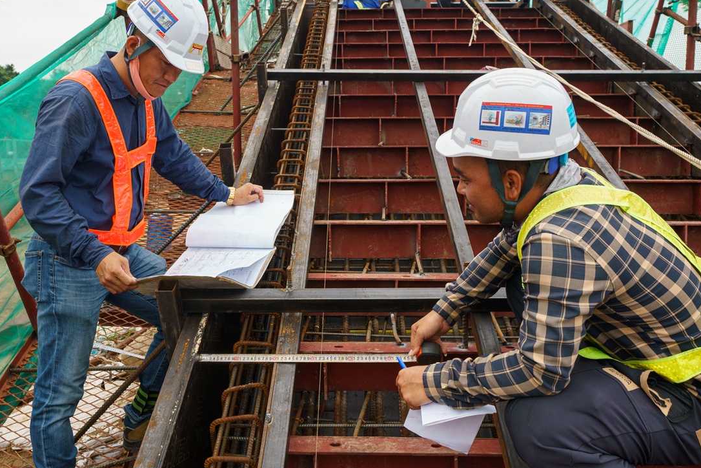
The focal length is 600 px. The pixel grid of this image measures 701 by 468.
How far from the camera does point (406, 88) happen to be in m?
6.02

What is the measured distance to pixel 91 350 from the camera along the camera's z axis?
8.05ft

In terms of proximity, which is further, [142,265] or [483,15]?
[483,15]

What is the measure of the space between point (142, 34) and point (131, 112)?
0.34 m

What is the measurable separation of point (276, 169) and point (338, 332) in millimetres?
1992

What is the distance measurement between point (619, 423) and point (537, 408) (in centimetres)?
24

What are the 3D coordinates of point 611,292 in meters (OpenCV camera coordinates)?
(0.76, 0.17, 1.76)

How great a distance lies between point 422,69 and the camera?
249 inches

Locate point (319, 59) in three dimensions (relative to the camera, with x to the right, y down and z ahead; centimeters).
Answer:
(-37, -208, 701)

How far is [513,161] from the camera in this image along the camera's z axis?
1942 millimetres

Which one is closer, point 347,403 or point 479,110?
point 479,110

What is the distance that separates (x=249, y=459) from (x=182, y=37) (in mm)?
1724

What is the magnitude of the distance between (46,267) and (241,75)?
8976 mm

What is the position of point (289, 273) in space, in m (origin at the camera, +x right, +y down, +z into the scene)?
(-0.34, 0.22, 3.33)

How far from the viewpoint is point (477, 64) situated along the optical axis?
6987 mm

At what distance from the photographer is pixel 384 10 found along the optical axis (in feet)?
28.6

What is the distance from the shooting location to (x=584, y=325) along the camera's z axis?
5.93 feet

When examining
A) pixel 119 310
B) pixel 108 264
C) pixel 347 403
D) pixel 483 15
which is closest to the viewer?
pixel 108 264

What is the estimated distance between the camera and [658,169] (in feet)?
16.7

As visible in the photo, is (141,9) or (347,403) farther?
(347,403)

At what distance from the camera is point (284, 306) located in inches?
107

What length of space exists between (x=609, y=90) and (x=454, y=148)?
4.68 metres

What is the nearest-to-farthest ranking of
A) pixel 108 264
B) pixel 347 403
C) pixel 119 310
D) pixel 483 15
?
pixel 108 264 → pixel 347 403 → pixel 119 310 → pixel 483 15
